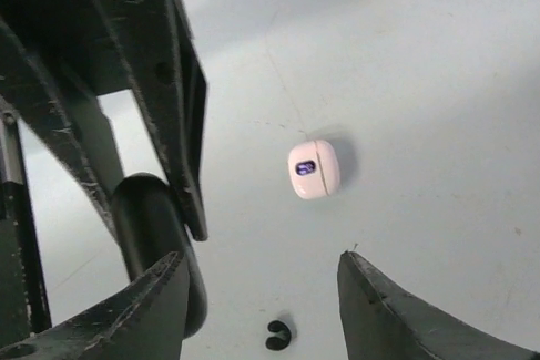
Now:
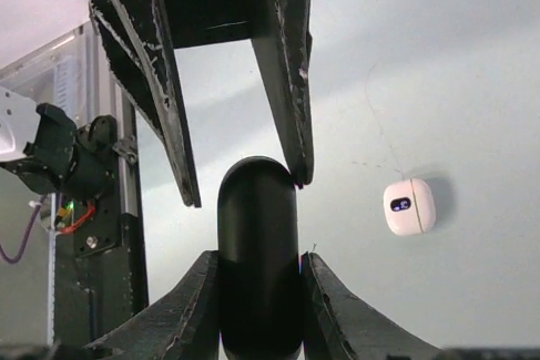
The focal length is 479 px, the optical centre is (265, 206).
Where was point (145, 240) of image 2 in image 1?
[34, 211]
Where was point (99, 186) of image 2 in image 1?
out of view
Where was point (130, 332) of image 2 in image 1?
on the gripper
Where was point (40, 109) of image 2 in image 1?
out of view
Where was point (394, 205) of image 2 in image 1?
[299, 168]
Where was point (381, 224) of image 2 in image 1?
[287, 187]
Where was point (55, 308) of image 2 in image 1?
out of view
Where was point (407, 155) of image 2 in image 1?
[310, 114]
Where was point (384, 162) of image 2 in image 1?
[287, 122]
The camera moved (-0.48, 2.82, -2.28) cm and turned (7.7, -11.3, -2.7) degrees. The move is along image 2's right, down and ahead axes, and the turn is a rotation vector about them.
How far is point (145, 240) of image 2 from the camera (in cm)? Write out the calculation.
In image 1: (34, 211)
Lens distortion: small
Corrected for the turn = (34, 211) rotated by (-7.7, 11.3, 2.7) degrees = (139, 265)
Shift in y = 265 - 240 = 25 px
Pixels from centre = 265 - 206 = 59 px
Depth = (focal length * move down - pixels from centre * move ahead) / shift = (479 * 2.82 - 59 * (-2.28)) / 25 = (1350.78 - (-134.52)) / 25 = 1485.3 / 25 = 59.4 cm
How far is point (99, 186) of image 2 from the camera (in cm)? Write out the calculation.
In image 1: out of view, so can't triangulate
Depth ~ 61.0 cm
